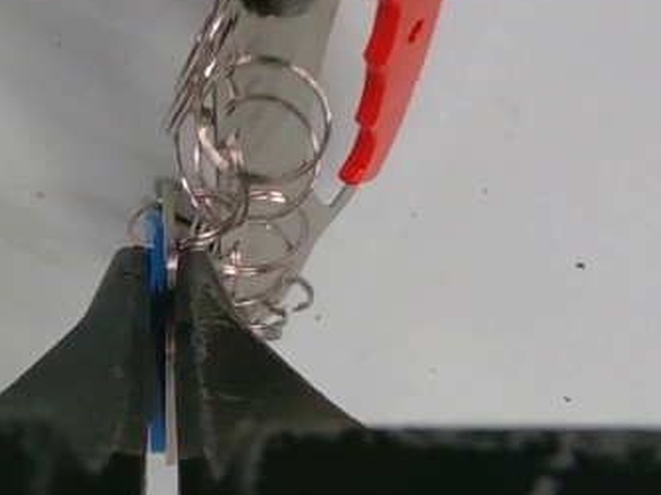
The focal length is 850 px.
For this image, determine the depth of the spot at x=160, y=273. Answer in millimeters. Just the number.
128
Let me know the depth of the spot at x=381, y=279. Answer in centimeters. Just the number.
30.1
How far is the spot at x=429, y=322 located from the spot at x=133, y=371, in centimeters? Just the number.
22.1
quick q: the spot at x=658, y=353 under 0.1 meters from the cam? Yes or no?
No
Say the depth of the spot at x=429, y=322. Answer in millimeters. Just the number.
305
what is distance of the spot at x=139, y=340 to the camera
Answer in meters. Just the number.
0.100
